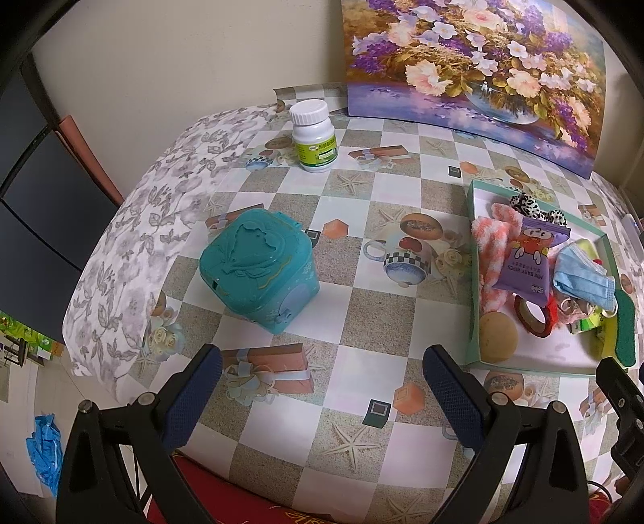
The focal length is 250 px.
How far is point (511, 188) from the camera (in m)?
0.281
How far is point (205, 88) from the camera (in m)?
0.501
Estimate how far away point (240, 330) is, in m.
0.247
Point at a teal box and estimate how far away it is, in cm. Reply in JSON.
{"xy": [258, 266], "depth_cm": 17.6}
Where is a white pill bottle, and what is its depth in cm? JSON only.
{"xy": [314, 133], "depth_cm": 27.8}
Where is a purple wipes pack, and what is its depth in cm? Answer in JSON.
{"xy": [524, 275], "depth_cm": 16.7}
